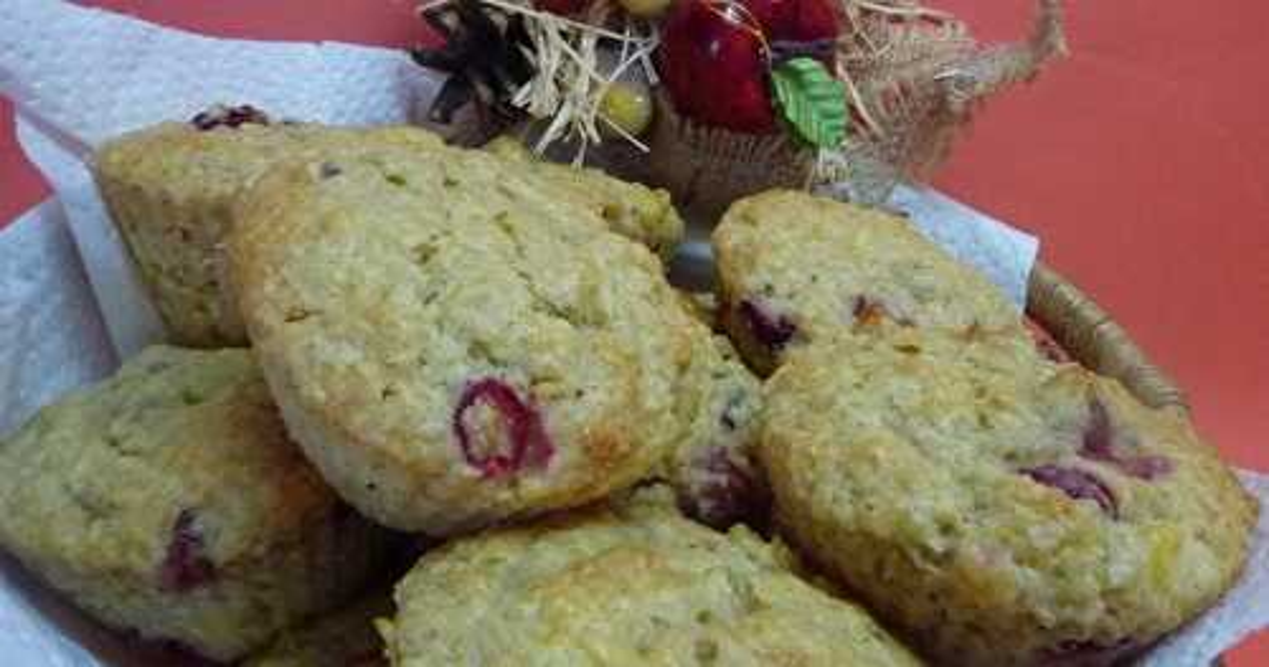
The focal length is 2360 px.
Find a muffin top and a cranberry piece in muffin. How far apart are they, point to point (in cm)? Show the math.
Muffin top: at (458, 336), depth ~ 34.7 cm
Cranberry piece in muffin: at (186, 556), depth ~ 36.0 cm
Gap across the image ~ 5.4 cm
Depth gap = 36.0 - 34.7 = 1.3 cm
Total distance = sqrt(gap across the image**2 + depth gap**2) = sqrt(5.4**2 + 1.3**2) = 5.6 cm
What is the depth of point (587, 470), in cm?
34.7
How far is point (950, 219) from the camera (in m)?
0.487
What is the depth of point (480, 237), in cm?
36.0
